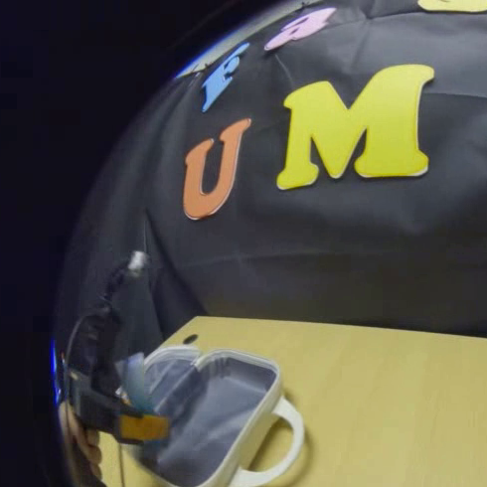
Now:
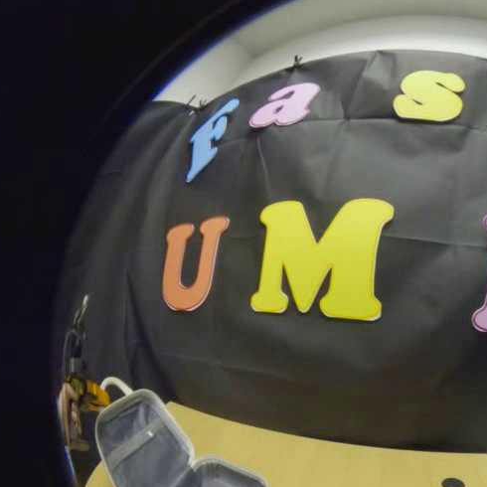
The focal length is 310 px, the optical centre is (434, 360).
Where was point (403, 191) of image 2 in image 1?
[442, 59]
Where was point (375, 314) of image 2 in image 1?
[421, 168]
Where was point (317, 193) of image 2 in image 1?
[345, 70]
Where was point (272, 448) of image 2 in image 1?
[300, 341]
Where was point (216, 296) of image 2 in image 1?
[239, 190]
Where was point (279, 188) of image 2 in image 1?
[303, 78]
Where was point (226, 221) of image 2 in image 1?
[247, 121]
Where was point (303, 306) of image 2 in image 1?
[336, 171]
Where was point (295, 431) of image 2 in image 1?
[330, 320]
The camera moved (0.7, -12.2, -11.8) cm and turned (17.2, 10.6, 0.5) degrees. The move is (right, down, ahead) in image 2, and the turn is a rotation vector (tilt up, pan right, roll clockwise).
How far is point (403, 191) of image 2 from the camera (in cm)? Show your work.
Match in image 1: (442, 59)
Lens distortion: too large to triangulate
Depth by eye ≈ 62.0 cm
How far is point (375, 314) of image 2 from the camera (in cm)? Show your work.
Match in image 1: (421, 168)
Lens distortion: too large to triangulate
Depth by eye ≈ 67.7 cm
